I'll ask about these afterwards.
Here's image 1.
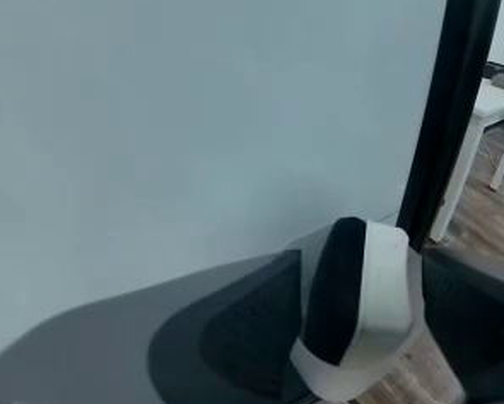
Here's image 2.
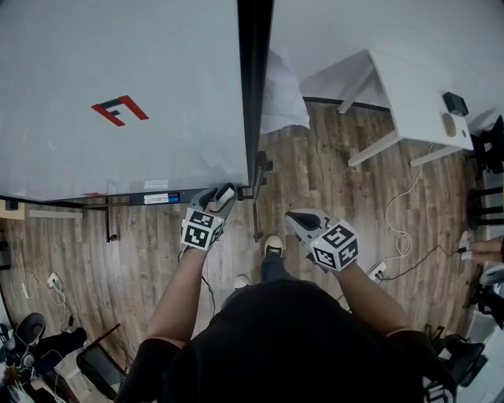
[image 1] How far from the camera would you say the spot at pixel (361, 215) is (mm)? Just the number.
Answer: 148
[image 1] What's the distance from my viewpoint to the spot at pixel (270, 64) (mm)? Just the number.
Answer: 75
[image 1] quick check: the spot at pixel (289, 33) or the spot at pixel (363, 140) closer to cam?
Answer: spot at pixel (289, 33)
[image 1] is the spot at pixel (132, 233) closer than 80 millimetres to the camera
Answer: No.
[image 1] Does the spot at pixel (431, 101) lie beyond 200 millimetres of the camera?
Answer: No.
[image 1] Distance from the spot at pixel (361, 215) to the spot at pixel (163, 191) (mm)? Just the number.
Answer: 109
